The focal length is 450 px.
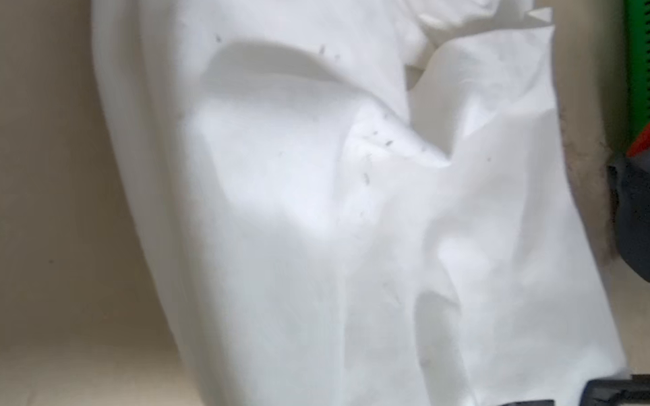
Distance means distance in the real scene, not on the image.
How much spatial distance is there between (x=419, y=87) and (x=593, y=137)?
244 mm

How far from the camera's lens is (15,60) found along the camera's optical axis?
125mm

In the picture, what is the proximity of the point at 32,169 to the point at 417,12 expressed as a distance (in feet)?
0.573

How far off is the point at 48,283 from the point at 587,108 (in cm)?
39.2

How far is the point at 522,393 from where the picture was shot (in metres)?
0.207

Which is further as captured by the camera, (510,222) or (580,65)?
(580,65)

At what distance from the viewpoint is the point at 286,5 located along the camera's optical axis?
5.87 inches

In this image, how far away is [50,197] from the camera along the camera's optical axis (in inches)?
5.02

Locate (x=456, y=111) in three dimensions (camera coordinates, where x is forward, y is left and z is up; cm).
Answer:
(21.8, -5.9, 3.8)

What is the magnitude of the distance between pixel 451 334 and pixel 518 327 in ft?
0.183

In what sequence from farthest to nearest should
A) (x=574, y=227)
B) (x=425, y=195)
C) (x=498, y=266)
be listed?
(x=574, y=227) > (x=498, y=266) > (x=425, y=195)

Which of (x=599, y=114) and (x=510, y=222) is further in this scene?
(x=599, y=114)

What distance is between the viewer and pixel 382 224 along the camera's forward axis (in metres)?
0.177

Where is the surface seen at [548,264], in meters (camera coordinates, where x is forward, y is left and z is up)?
(0.237, -0.114, -0.030)

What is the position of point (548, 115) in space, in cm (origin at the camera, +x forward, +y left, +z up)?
(25.9, -12.0, 4.3)

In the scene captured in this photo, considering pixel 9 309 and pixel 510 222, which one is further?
pixel 510 222

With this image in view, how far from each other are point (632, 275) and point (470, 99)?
0.331 metres

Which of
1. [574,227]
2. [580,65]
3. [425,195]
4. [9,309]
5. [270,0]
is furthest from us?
[580,65]

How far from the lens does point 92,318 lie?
0.432ft

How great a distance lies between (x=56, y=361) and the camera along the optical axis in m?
0.125

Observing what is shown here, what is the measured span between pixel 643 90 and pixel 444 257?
0.328 meters

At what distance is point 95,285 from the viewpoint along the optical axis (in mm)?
133

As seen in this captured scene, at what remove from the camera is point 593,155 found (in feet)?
1.267
